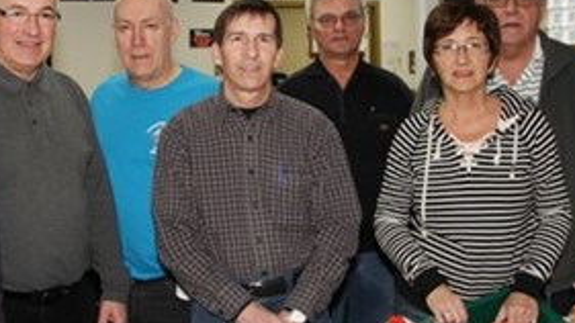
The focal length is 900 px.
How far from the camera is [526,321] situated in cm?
190

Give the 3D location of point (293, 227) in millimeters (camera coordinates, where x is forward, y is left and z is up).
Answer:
(2294, -14, -168)

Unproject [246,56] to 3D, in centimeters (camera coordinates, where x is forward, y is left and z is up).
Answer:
(222, 10, 26)

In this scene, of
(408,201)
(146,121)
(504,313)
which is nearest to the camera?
(504,313)

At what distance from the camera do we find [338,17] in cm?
309

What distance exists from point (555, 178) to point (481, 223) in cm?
22

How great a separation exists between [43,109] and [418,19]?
443 centimetres

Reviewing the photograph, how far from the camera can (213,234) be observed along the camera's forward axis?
2.27 m

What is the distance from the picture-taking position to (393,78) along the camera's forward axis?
3.21 m

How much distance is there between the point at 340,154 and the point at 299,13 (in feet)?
30.4

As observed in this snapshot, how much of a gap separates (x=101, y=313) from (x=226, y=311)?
0.62 metres

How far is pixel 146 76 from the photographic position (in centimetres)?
280

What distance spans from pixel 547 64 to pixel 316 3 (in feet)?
2.92

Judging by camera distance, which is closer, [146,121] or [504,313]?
[504,313]

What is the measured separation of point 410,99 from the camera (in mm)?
3192

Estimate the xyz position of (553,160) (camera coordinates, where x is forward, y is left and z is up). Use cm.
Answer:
(225, -65, 0)

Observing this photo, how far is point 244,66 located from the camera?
7.31ft

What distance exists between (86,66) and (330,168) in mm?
8127

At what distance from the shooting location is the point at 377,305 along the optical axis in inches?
121

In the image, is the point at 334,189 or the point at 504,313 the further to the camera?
the point at 334,189

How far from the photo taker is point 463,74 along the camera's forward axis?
2.20 metres

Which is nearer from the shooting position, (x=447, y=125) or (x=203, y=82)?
(x=447, y=125)

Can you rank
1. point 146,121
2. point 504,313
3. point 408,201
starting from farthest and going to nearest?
point 146,121 > point 408,201 > point 504,313
